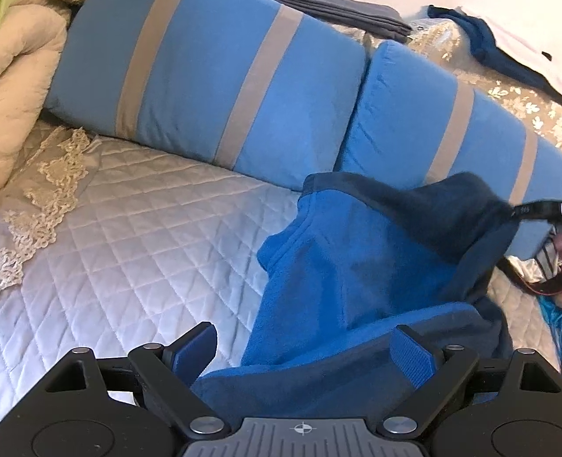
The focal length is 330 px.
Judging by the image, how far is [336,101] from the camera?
0.600 metres

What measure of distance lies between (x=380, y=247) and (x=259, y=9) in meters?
0.480

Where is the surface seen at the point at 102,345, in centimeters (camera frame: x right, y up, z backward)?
(-19.7, -12.2, -30.5)

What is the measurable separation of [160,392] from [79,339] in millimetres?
311

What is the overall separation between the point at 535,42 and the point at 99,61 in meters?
1.201

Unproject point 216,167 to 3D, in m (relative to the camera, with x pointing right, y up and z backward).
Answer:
(-0.127, 0.120, -0.634)

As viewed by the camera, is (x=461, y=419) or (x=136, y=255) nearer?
(x=461, y=419)

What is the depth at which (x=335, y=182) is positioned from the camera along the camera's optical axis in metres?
0.475

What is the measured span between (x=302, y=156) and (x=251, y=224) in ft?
0.575

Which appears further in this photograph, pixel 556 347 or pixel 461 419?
pixel 556 347

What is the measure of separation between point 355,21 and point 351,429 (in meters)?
0.772

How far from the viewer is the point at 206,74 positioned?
0.536m

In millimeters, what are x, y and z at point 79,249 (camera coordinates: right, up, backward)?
(-276, -23, -390)

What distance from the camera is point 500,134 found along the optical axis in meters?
0.600

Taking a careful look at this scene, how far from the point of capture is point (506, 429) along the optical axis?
0.158ft

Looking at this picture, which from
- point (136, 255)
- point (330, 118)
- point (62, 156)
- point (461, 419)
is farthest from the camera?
point (330, 118)

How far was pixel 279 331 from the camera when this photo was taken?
0.330m

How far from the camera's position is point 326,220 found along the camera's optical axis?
40.9cm

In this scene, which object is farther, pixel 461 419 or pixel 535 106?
pixel 535 106

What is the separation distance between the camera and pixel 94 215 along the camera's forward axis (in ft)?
1.455

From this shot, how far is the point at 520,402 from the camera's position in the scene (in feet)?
0.182

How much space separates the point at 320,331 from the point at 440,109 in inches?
20.62

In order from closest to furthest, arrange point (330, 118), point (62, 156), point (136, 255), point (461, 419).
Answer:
1. point (461, 419)
2. point (136, 255)
3. point (62, 156)
4. point (330, 118)
